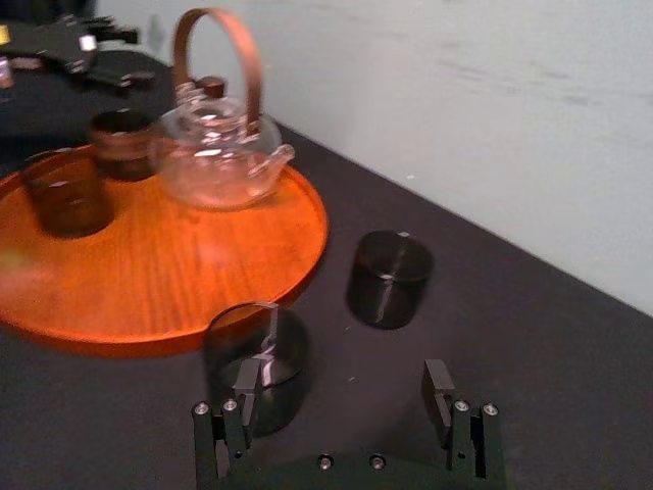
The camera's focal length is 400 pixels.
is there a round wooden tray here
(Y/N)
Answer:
Y
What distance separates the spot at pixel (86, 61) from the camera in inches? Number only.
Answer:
15.6
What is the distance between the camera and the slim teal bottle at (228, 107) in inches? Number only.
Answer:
not found
